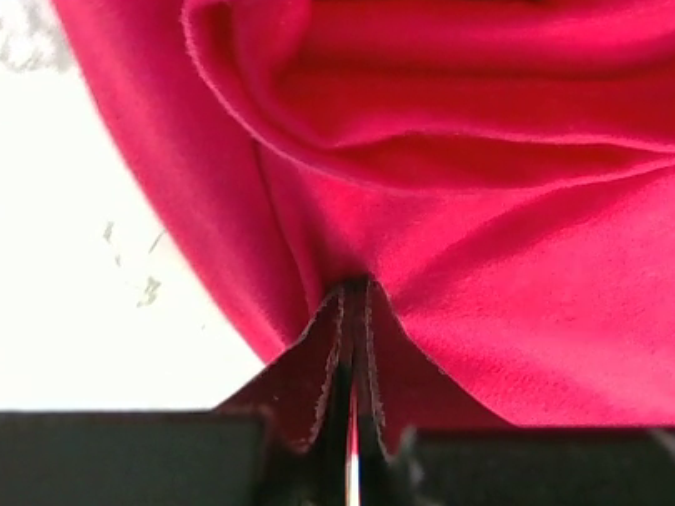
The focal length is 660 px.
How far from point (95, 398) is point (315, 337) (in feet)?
0.25

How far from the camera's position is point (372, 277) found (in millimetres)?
144

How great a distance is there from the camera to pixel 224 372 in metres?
0.16

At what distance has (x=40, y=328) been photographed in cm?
14.8

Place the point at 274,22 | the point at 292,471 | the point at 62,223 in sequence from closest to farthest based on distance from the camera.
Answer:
1. the point at 292,471
2. the point at 274,22
3. the point at 62,223

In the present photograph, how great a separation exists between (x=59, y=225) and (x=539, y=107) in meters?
0.10

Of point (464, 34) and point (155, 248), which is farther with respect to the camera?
point (155, 248)

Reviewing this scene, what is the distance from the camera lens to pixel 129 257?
5.55 inches

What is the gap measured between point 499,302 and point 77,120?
97 millimetres

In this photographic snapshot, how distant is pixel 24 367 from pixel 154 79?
7.8 centimetres

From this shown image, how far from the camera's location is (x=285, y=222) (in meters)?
0.13

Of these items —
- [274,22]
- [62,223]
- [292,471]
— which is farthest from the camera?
[62,223]

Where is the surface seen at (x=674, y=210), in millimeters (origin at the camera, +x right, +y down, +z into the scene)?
(75, -10, 143)

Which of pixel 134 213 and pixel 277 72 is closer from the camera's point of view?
pixel 277 72

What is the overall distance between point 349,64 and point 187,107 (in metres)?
0.03

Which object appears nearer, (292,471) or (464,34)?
(292,471)

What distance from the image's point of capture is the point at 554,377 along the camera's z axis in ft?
0.55

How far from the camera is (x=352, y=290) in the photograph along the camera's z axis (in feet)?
0.46

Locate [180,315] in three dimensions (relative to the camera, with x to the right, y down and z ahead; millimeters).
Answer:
(-36, 14, 151)

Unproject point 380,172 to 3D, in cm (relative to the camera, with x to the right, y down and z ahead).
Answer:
(0.8, -1.5, 12.2)

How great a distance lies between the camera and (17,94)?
0.389 ft

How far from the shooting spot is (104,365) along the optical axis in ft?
0.51
